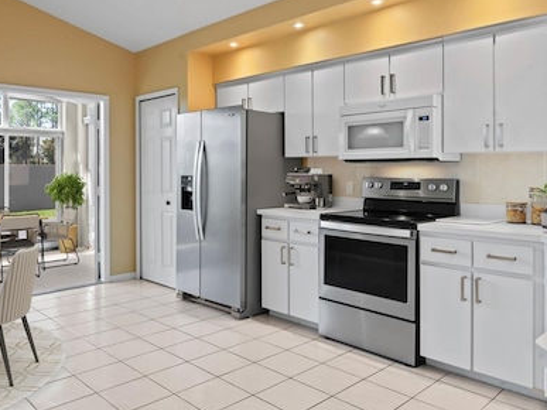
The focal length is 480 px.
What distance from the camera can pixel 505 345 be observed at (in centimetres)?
295

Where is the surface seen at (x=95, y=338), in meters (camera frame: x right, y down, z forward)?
(-1.44, 1.07, 3.87)

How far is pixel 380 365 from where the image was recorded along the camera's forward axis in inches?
135

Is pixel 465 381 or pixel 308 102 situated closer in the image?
pixel 465 381

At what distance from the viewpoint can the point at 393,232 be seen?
339cm

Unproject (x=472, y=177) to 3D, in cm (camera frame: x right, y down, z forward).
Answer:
(146, -21, 357)

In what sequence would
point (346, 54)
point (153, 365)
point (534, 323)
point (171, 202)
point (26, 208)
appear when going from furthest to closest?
point (26, 208) → point (171, 202) → point (346, 54) → point (153, 365) → point (534, 323)

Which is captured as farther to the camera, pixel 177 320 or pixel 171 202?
pixel 171 202

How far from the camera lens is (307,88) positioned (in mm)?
4344

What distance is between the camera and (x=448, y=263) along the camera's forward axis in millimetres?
3171

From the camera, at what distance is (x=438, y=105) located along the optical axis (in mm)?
3438

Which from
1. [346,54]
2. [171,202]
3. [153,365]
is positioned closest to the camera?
[153,365]

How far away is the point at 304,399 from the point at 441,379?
95 centimetres

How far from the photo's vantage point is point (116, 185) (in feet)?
18.9

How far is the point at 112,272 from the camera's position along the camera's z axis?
19.0 ft

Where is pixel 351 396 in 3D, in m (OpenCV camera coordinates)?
(0.46, 1.13, 2.93)

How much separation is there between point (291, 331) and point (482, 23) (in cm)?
275

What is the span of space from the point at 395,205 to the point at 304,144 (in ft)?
3.33

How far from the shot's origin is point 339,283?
378cm

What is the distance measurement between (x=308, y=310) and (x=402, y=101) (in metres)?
1.85

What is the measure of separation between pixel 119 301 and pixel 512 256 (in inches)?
146

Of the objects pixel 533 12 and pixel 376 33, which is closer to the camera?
pixel 533 12

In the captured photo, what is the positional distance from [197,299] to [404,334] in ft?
7.72
